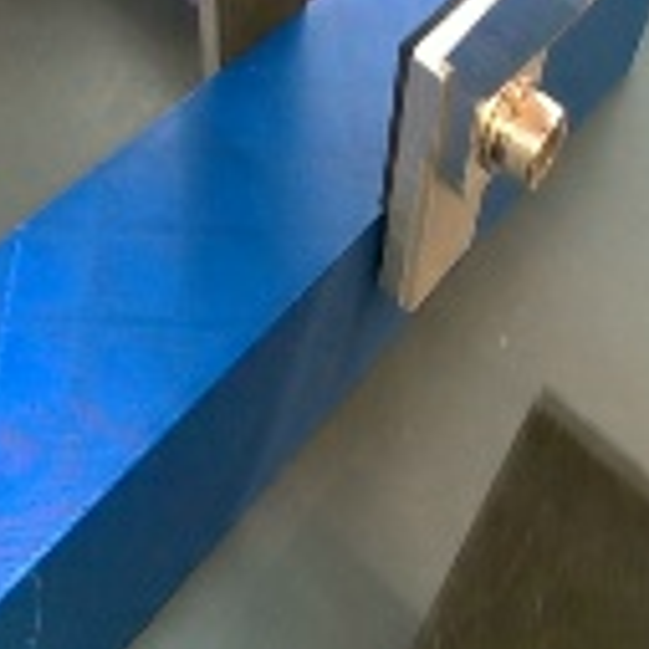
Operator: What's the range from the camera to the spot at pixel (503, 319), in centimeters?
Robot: 17.1 centimeters
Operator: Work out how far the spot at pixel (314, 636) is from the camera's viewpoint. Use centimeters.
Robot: 13.4 centimeters
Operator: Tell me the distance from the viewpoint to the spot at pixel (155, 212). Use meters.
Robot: 0.124 meters
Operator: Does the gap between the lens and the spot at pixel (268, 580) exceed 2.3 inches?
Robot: yes
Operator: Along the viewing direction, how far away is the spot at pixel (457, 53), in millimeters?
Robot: 108 millimeters
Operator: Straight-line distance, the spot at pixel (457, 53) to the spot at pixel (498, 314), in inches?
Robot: 2.8 inches
